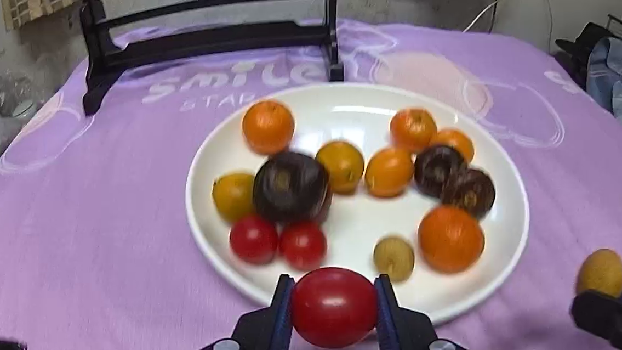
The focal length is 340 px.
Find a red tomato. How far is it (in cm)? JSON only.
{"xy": [334, 307], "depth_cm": 10.2}
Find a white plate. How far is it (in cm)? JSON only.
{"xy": [456, 291], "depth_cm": 19.4}
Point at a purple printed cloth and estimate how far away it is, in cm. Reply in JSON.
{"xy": [91, 225], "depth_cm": 23.0}
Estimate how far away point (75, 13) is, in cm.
75.8
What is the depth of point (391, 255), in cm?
19.4
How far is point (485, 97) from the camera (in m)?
0.378
